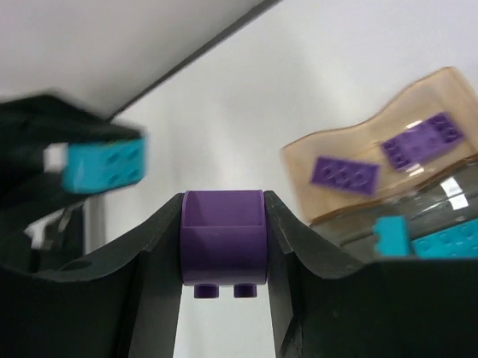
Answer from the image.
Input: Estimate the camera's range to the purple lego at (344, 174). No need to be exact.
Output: 0.33 metres
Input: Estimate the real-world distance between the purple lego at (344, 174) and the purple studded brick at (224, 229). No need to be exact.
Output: 0.23 metres
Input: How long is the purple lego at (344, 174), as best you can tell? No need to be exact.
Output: 0.06 metres
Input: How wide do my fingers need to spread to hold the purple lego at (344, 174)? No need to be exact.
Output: 0.03 metres
